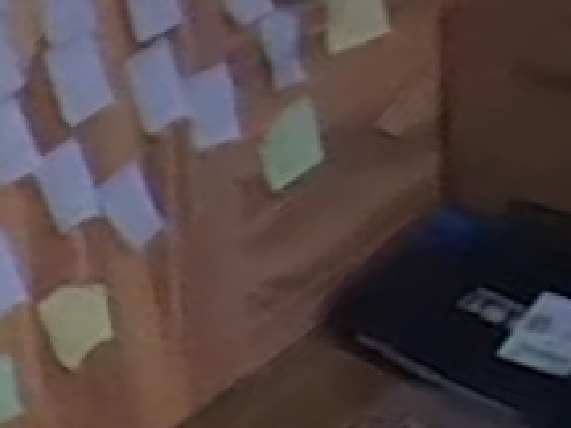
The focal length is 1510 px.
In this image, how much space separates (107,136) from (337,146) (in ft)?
1.045

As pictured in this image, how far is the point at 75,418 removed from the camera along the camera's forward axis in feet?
4.527

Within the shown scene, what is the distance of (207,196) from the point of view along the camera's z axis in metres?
1.453

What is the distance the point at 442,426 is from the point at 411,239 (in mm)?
250

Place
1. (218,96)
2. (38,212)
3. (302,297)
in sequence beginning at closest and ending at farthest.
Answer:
1. (38,212)
2. (218,96)
3. (302,297)

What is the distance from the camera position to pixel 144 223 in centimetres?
138.7

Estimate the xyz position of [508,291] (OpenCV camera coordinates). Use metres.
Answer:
(0.233, 0.082, 1.612)

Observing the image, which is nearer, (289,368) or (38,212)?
(38,212)

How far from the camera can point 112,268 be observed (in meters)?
1.370

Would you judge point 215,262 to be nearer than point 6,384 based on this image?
No

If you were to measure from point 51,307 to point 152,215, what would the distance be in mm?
135

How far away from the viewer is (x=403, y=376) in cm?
154.9

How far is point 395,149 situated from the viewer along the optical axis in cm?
164.5

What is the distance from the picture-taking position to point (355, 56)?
5.114 ft

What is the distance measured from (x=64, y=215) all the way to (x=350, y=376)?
0.386m

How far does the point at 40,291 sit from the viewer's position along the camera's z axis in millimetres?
1306

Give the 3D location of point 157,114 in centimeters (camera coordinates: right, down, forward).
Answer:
(-11.6, -9.0, 136.7)

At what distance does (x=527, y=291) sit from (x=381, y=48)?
0.298 m

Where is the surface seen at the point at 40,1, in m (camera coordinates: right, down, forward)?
(-0.197, -0.172, 1.216)

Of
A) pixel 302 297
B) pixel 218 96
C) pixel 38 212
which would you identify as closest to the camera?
pixel 38 212

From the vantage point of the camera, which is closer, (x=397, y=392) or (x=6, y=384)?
(x=6, y=384)

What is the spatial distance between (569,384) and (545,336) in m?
0.069

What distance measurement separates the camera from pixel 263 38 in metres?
1.431
